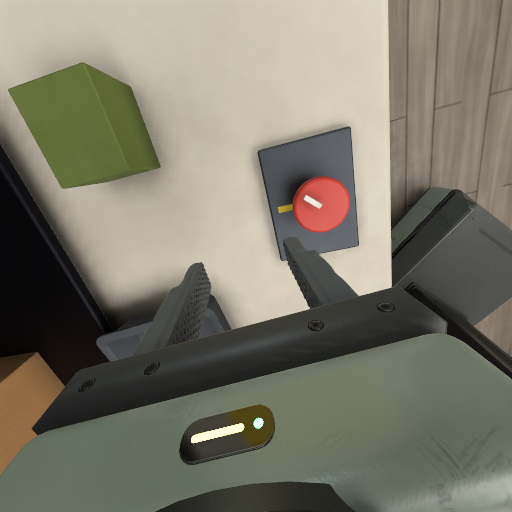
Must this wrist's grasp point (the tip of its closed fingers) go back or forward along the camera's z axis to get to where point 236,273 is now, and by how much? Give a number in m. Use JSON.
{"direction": "forward", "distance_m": 0.168}

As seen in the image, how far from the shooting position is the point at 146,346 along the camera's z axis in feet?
0.318

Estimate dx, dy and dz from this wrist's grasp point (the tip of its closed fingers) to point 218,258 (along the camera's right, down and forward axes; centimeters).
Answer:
(-4.9, -0.3, 15.9)

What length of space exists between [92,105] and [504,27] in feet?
4.433

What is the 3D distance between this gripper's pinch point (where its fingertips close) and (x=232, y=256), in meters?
0.159

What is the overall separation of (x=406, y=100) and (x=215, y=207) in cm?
102.5

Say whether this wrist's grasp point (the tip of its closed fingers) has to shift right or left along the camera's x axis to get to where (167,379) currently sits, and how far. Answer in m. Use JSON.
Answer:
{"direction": "left", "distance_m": 0.016}

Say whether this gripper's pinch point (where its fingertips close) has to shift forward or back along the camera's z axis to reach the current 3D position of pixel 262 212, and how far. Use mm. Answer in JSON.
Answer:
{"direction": "forward", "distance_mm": 128}

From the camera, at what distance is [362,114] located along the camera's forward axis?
0.862ft

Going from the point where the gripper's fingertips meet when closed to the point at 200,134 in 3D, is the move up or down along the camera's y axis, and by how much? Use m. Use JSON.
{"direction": "up", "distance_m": 0.155}

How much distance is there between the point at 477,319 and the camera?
37.90 inches

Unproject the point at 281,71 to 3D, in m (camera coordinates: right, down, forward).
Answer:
(0.028, -0.203, 0.251)

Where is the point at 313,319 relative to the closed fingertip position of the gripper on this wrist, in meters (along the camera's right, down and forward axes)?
(0.025, 0.013, -0.116)

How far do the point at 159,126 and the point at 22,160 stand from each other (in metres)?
0.195

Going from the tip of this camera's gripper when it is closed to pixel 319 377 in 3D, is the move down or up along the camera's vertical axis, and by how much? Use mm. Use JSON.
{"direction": "down", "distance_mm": 21}

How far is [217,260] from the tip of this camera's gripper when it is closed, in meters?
0.168

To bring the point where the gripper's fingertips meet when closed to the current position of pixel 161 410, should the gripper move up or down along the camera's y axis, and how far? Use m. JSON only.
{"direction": "down", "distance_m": 0.030}

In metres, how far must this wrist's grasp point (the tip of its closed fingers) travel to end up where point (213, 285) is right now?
0.192

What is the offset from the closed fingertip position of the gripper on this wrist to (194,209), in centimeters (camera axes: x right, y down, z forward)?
(-7.7, -7.1, 13.1)

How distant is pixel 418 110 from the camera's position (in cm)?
90.7
